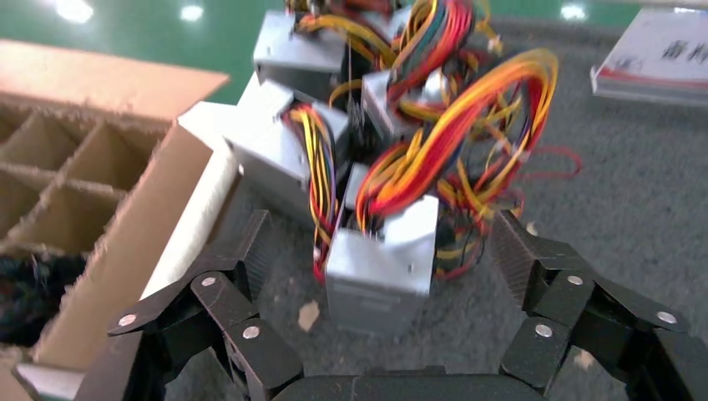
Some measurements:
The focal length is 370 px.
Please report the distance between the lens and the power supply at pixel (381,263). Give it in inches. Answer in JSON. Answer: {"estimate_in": 9.0}
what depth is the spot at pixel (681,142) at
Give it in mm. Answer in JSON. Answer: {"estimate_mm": 445}
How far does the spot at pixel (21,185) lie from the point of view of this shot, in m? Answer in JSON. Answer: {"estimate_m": 0.406}
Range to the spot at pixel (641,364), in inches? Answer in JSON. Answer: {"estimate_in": 3.6}
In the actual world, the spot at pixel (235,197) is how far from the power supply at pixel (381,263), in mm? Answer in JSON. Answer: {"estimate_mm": 221}
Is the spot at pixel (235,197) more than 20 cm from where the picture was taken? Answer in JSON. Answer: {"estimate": true}
